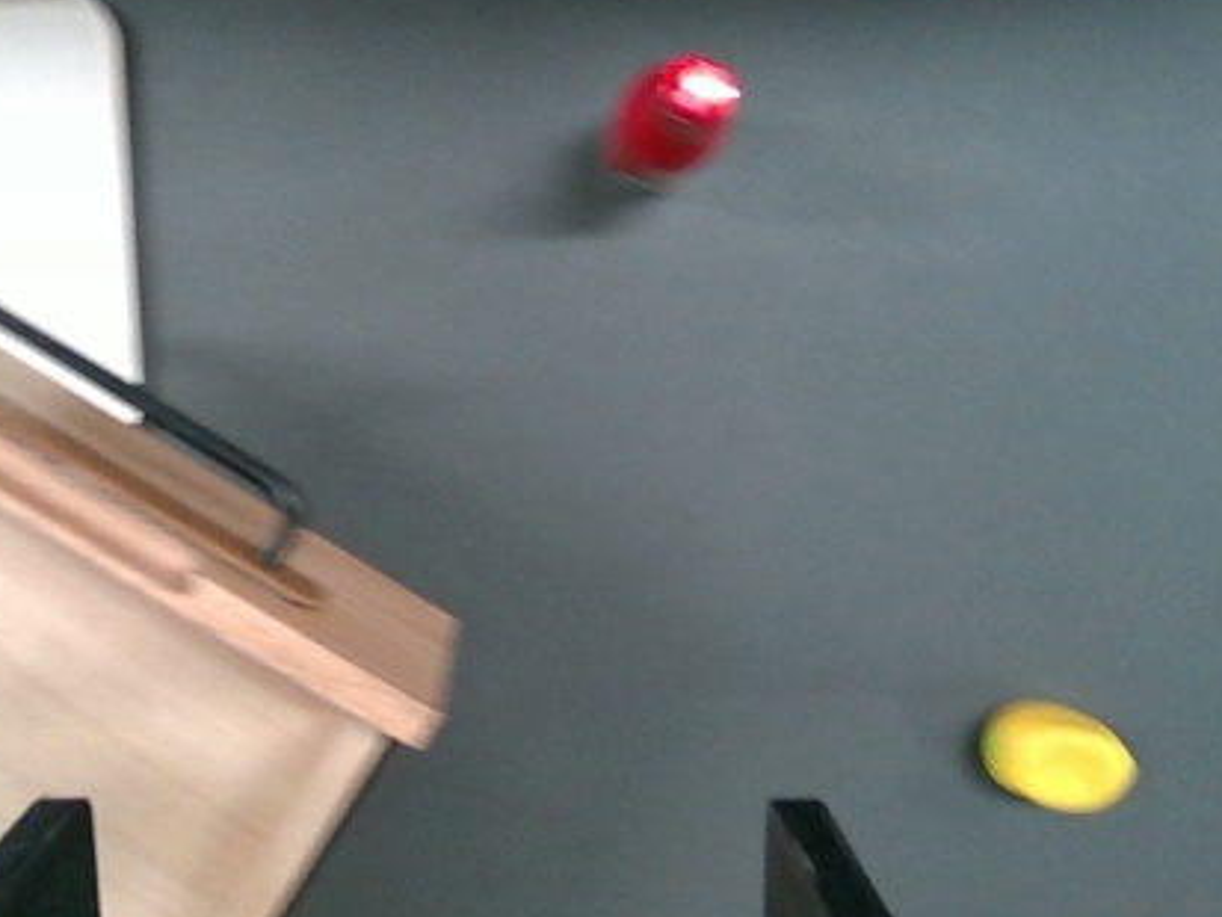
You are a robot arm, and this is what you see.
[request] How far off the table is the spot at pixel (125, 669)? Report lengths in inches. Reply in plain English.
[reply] It's 8.2 inches up.
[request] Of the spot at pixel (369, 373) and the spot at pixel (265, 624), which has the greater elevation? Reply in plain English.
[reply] The spot at pixel (265, 624) is higher.
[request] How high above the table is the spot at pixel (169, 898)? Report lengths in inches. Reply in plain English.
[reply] It's 8.4 inches up.
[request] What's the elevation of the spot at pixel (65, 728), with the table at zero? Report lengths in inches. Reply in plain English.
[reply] It's 8.3 inches up.
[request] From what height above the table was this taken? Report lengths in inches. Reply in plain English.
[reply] It's 26.5 inches up.
